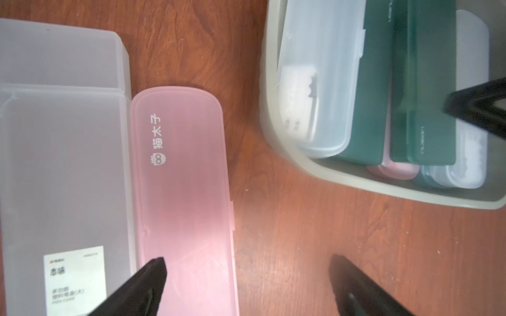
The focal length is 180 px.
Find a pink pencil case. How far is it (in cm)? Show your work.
Location: (180, 173)
Edges: (135, 205), (229, 199)
Apparent size = √((229 - 135)² + (205 - 199)²) = 94 px
Physical size ≈ 7.4 cm
Distance from the camera = focal length · physical size / apparent size = 180 · 7.4 / 94 = 14.2 cm
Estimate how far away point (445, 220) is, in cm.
27.1
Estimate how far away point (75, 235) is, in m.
0.121
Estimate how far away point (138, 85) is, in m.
0.157
